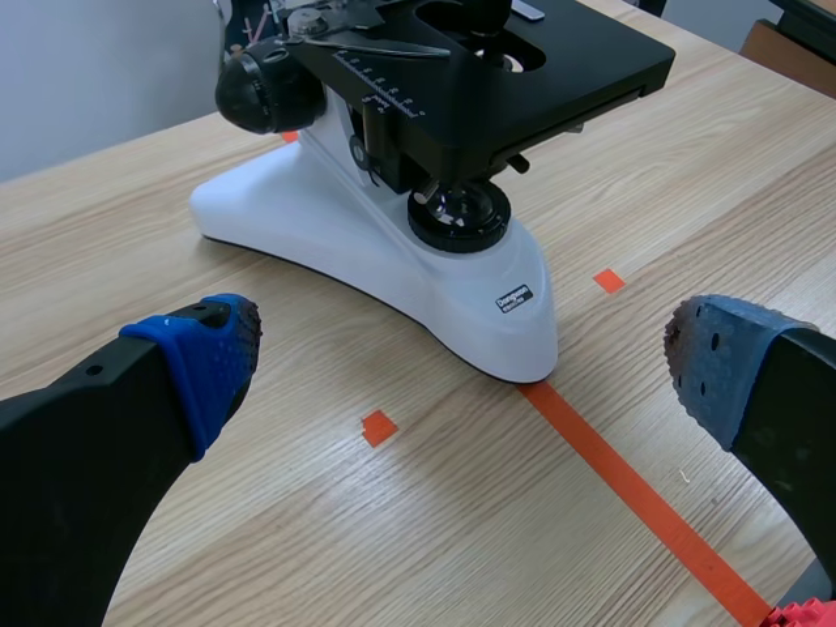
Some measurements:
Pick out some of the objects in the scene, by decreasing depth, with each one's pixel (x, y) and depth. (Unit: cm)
1. orange tape square: [608, 280]; 40.5 cm
2. orange tape strip: [378, 427]; 32.4 cm
3. orange tape strip: [736, 596]; 27.1 cm

